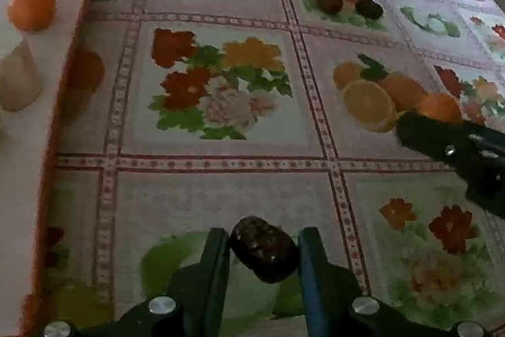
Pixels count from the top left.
Prompt: Okay, and how long is the dark brown wrinkled fruit near (265, 248)? Reply in plain English.
Response: 1.0 inches end to end.

Prompt: Could you tell me the width of the dark brown wrinkled fruit near (265, 248)? Reply in plain English.
Response: roughly 0.7 inches

Prompt: dist the dark brown wrinkled fruit near (265, 248) to the flower-patterned tabletop near (222, 188)? Reply in plain English.
Response: ~2.6 inches

